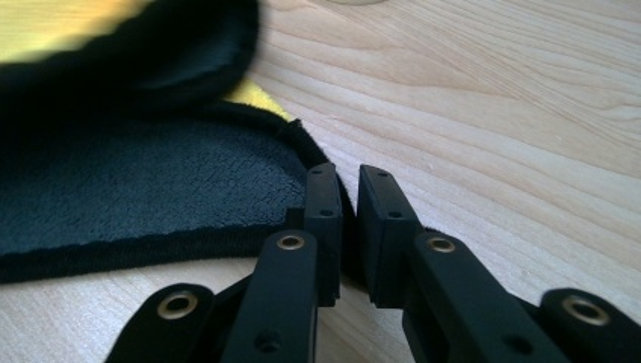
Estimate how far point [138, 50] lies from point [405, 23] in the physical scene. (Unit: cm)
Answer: approx 12.8 cm
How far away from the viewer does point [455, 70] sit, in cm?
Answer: The camera is 14.9 cm from point [455, 70].
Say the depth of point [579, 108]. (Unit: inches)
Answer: About 5.5 in from the camera.
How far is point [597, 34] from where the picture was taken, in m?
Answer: It's roughly 0.162 m from the lens.
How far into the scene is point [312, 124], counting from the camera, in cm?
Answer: Depth: 13.4 cm.
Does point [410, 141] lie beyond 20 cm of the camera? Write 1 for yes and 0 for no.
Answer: 0
